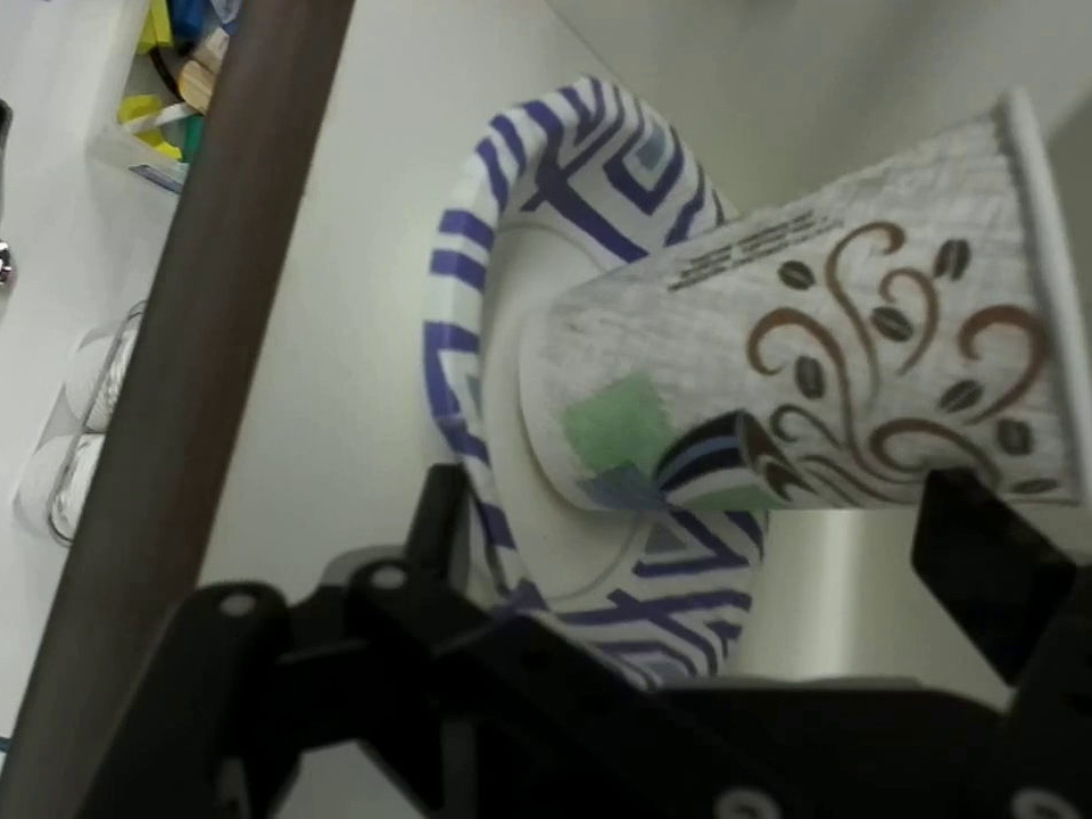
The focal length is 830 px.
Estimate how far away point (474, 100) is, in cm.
21.1
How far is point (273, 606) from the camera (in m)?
0.108
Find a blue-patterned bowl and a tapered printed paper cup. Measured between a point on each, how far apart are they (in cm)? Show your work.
Blue-patterned bowl: pixel (582, 172), depth ≈ 21.7 cm
Tapered printed paper cup: pixel (835, 350), depth ≈ 15.5 cm
Difference across the image ≈ 6.7 cm
Depth difference = 21.7 - 15.5 = 6.2 cm
Distance = √(difference across the image² + depth difference²) = √(6.7² + 6.2²) = 9.1 cm
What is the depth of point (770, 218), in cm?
17.5
